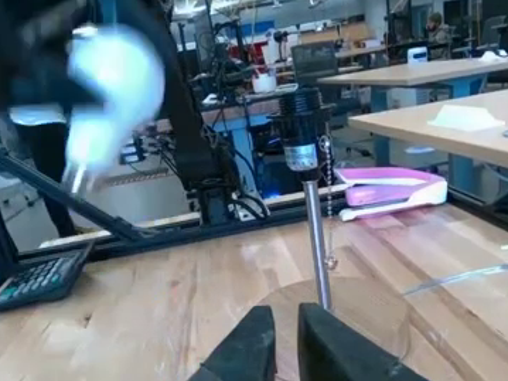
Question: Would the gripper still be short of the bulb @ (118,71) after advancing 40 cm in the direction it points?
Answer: No.

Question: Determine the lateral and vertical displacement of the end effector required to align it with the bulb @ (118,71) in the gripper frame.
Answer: Left 8.0 cm / up 5.7 cm.

